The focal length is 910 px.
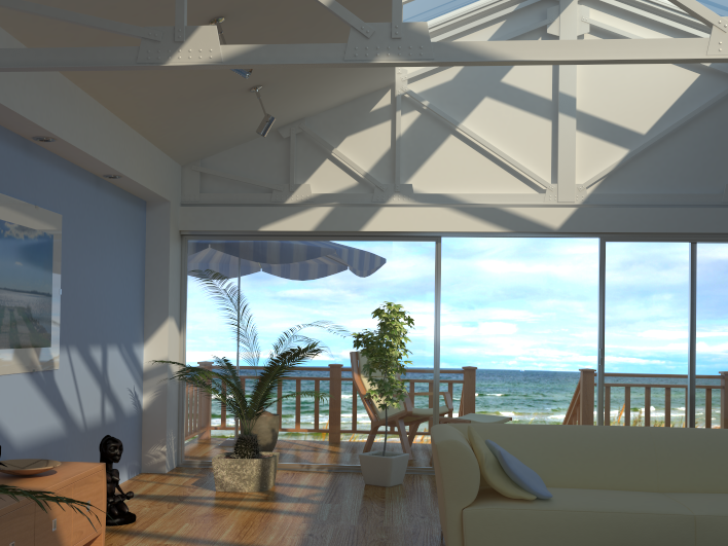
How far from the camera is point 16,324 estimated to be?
4.80 metres

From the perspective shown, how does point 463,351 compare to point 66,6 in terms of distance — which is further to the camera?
point 463,351

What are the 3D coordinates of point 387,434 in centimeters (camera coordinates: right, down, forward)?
(19, 135, 758)

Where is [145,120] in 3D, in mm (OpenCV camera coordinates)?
(-1500, -1044, 6238)

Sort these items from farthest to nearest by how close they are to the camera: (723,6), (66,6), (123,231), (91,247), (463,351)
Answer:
(463,351)
(723,6)
(123,231)
(91,247)
(66,6)

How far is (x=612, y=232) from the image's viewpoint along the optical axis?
7.54 metres

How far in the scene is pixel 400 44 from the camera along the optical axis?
3.69 m

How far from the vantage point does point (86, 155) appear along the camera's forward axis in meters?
5.44

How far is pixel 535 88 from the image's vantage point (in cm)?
771

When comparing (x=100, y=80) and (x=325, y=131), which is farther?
(x=325, y=131)

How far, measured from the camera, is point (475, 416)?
8.37m

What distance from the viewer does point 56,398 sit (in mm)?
5380

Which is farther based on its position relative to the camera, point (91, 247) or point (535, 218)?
point (535, 218)

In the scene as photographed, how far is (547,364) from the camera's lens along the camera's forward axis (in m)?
14.0

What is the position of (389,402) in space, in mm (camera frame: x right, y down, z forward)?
(190, 984, 6905)

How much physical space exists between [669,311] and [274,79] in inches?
145

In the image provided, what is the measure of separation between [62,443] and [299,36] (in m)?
2.94

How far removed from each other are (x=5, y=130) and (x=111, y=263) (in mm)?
1885

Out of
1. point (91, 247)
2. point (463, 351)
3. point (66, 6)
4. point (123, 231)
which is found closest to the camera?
point (66, 6)

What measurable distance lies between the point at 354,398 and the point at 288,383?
0.57 m

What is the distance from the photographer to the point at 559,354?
1400 centimetres

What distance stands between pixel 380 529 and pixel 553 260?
9.34 metres

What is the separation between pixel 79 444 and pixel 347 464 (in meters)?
2.52
